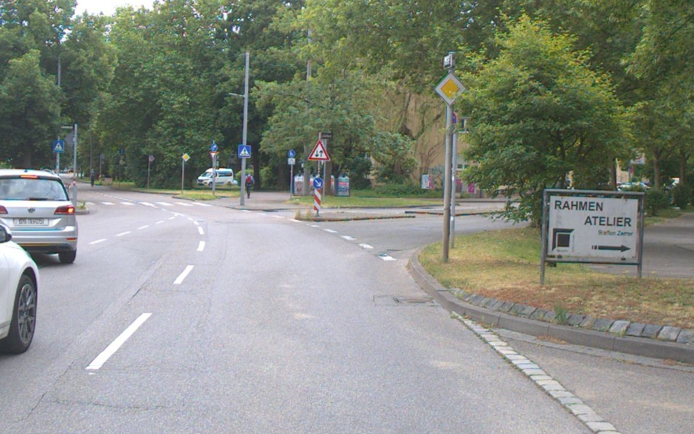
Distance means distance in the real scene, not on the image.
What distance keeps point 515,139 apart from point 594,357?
22.1 ft

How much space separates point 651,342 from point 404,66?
63.0 feet

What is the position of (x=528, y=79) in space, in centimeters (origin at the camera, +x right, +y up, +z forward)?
(281, 202, 1422)

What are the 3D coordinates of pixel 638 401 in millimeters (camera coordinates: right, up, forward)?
(2071, -1254, 6654)

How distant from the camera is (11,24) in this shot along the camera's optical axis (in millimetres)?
49309

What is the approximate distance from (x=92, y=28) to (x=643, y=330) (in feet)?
148

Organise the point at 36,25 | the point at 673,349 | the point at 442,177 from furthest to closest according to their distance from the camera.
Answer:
the point at 442,177, the point at 36,25, the point at 673,349

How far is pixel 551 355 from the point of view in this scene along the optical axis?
8.14 metres

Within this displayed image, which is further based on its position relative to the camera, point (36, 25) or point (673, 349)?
point (36, 25)

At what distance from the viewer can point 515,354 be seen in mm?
8300

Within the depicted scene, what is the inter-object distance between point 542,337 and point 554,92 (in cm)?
617

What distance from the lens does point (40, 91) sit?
152 feet

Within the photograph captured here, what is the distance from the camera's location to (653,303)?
9421 millimetres

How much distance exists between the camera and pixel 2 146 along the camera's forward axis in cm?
5352

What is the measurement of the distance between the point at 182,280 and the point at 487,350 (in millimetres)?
6449

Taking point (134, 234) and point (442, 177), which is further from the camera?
point (442, 177)

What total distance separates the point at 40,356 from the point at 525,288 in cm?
573

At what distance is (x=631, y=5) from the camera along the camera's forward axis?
13425mm

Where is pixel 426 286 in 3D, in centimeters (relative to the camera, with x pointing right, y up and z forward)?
(115, -96, 1341)

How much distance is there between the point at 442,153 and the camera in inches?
2978

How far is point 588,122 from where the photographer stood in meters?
14.2

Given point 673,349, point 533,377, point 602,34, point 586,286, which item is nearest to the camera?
point 533,377
